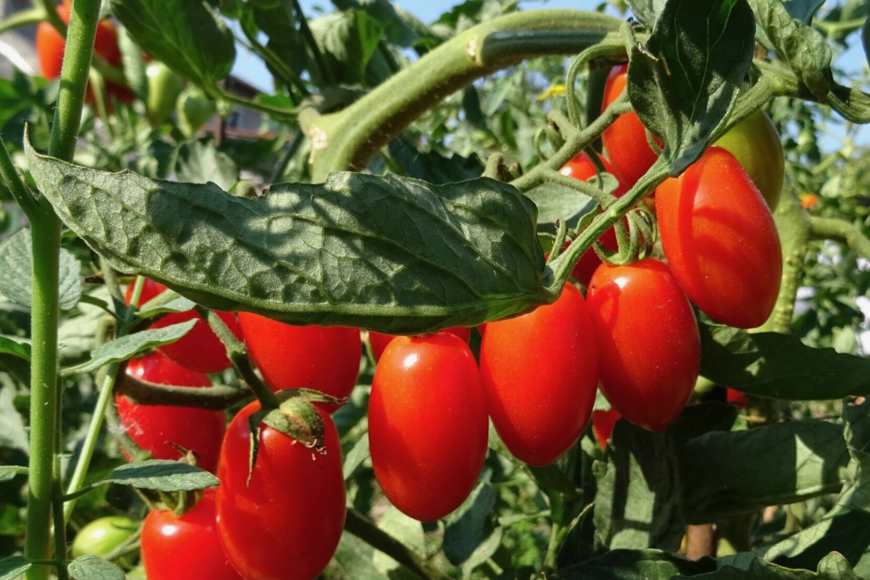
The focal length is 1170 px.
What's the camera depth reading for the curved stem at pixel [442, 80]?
11 inches.
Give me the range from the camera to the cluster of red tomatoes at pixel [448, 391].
9 inches.
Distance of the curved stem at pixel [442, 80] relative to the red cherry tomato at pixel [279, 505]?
4 inches.
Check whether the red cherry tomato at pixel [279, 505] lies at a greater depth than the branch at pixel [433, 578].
No.
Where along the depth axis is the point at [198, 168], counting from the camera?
14 inches.
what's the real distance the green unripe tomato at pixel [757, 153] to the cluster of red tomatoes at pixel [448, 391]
3 inches.
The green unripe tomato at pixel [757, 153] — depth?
10 inches.
